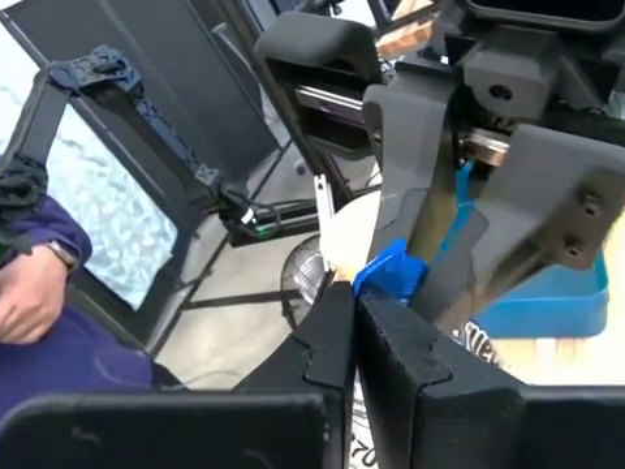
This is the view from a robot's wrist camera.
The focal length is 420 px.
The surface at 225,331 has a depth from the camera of 7.1 ft.
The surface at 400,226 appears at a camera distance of 0.4 ft.
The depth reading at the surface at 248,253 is 8.9 ft.
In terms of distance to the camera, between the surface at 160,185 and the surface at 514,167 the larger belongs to the surface at 160,185.
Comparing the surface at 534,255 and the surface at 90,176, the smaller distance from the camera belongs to the surface at 534,255.
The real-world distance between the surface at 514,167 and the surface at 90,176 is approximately 8.8 ft.
